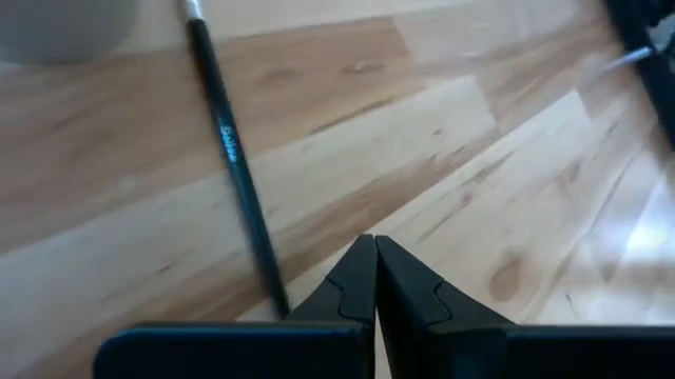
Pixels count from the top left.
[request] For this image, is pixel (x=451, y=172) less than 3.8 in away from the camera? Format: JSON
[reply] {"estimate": false}
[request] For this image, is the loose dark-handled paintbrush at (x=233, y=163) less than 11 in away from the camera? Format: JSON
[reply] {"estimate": true}
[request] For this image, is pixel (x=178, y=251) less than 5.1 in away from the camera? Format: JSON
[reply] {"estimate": true}
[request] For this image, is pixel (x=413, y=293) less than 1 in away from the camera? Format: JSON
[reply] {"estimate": false}
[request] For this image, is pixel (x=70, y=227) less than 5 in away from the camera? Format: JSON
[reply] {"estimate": true}
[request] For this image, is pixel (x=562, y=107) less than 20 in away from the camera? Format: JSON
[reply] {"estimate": true}
